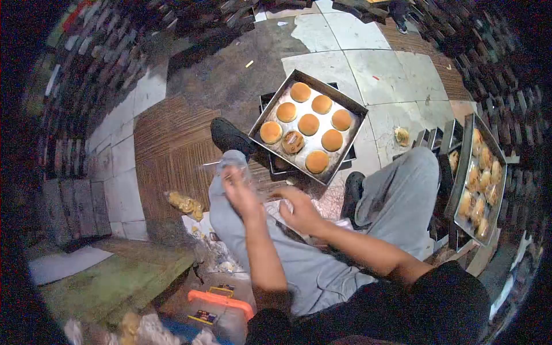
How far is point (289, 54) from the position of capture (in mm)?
857

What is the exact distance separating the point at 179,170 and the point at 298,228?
850mm

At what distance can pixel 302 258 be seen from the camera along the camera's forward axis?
0.436 metres

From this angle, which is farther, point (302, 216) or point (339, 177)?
point (339, 177)

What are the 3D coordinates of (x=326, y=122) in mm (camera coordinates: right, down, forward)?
(202, -240, 793)

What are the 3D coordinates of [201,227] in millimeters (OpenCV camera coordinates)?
(-484, 317, 937)

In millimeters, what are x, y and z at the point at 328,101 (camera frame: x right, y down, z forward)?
(215, -344, 783)

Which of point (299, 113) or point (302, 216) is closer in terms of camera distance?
point (302, 216)

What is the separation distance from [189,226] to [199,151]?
1.470 ft

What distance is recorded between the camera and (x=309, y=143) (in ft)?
2.642

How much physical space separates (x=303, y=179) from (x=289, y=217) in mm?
468

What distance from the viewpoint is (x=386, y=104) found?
0.831 m

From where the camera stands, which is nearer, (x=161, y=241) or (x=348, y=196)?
(x=348, y=196)

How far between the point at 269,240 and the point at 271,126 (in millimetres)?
552

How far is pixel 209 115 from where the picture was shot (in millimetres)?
915

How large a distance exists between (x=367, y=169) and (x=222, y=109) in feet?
2.786

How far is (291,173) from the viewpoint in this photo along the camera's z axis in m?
0.856

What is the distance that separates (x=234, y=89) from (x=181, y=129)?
404mm

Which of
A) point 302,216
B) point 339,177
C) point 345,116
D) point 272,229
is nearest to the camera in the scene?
point 302,216

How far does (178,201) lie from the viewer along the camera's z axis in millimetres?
911

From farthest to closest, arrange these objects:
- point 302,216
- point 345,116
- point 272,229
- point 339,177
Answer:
point 339,177, point 345,116, point 272,229, point 302,216

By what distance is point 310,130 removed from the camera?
80.3cm

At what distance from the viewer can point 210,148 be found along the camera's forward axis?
35.67 inches
